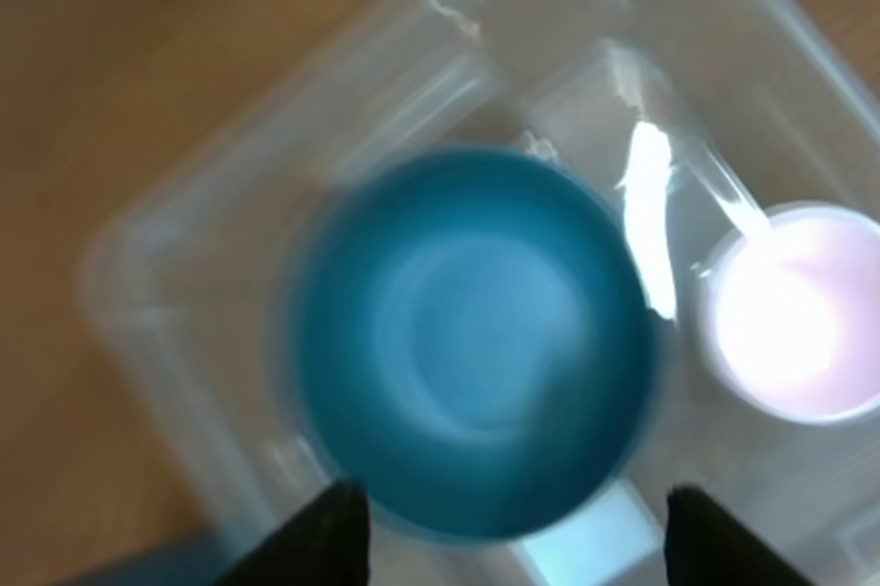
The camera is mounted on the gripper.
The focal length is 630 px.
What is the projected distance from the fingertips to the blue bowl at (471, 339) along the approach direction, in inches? 8.6 inches
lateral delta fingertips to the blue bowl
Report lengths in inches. Left: 1.1 inches
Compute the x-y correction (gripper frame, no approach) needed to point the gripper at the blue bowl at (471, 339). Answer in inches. Left: 1.1 inches; down: 4.0 inches
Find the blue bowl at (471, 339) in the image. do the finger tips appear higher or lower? Lower
